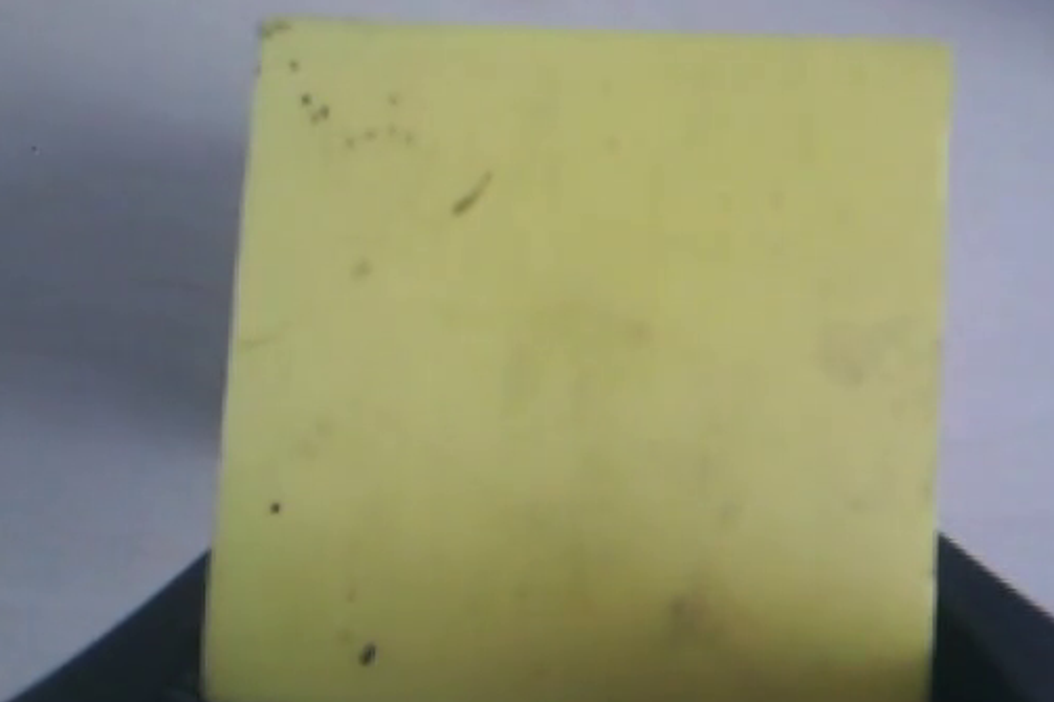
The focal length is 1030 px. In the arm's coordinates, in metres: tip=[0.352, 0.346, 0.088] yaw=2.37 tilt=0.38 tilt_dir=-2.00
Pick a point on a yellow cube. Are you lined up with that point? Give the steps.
Yellow cube: at (577, 386)
Where the gripper would land: (624, 446)
Error right in the image ≈ 0.003 m
Error up in the image ≈ 0.027 m
Image right, in the arm's axes = (cos(yaw), sin(yaw)) = (cos(2.37), sin(2.37)) = (-0.717, 0.697)
Image up, in the arm's axes = (-sin(yaw), cos(yaw)) = (-0.697, -0.717)
Move = error right × image right + error up × image up = 0.003 × (-0.717, 0.697) + 0.027 × (-0.697, -0.717) = (-0.021, -0.017) m
Target = tip + move = (0.352, 0.346) + (-0.021, -0.017) = (0.331, 0.329) m
Length of the move = √((-0.021)² + (-0.017)²) = 0.027 m
Lined up (within 0.02 m)? 0.027 ≥ 0.02, so no
